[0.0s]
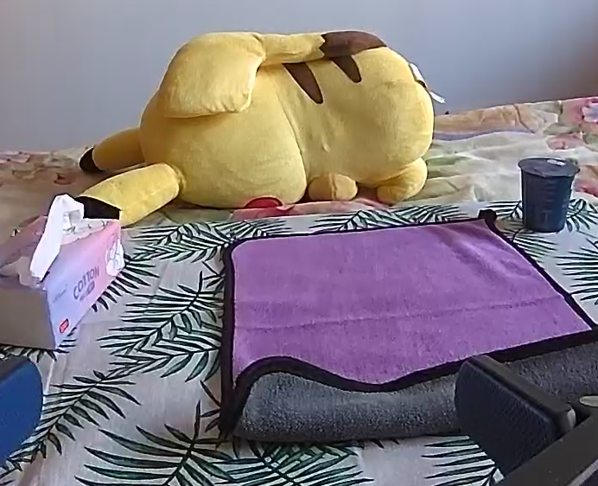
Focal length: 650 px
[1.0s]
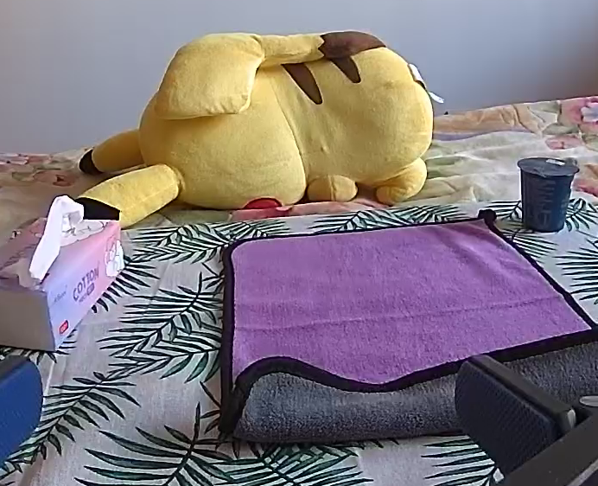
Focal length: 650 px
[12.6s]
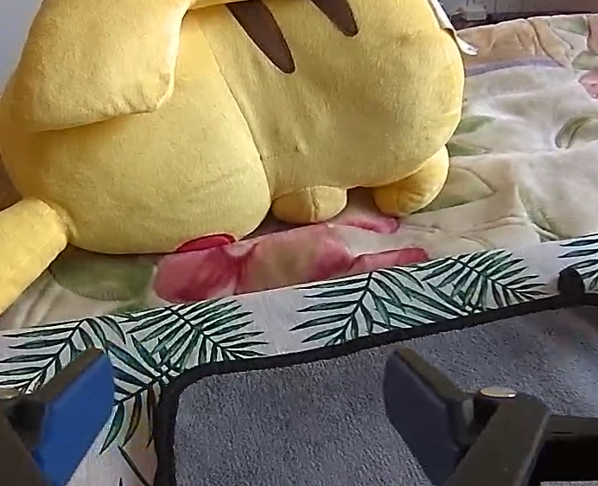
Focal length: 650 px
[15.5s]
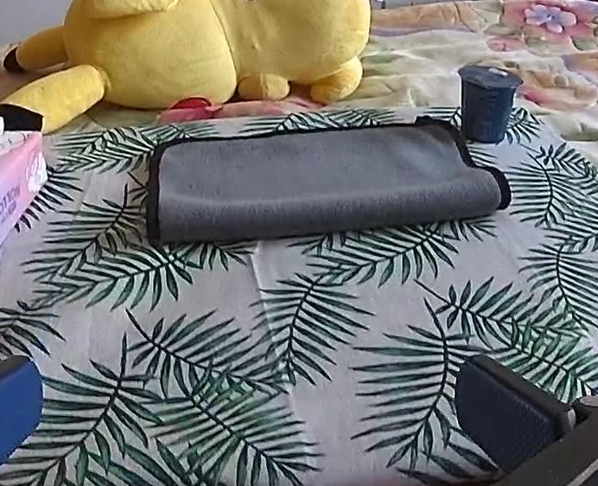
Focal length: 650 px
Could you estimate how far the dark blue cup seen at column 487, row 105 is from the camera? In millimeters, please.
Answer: 622 mm
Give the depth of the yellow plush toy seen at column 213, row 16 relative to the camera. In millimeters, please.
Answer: 728 mm
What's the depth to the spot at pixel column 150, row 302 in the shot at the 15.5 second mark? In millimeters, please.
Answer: 422 mm
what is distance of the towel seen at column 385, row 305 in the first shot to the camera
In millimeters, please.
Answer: 517 mm
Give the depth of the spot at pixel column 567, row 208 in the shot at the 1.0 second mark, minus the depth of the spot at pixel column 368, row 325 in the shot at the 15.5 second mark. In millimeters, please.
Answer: 248 mm
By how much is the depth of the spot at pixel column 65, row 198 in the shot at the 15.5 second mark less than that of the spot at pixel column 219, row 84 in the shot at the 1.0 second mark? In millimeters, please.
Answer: 213 mm
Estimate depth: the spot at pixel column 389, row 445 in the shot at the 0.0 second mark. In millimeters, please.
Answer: 365 mm
